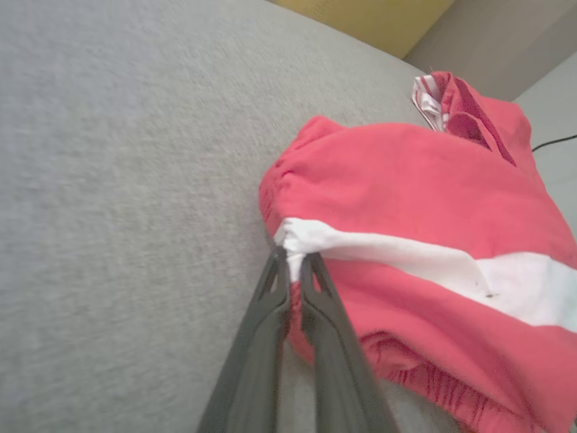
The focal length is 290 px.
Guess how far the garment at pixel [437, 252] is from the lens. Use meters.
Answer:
0.125 m
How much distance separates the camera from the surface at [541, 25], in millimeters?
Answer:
499 mm
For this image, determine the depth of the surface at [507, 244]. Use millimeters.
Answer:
157 mm
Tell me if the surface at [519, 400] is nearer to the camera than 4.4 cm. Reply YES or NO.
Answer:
NO
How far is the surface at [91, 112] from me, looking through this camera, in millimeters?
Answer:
115 mm
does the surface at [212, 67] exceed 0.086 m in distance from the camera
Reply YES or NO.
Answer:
YES
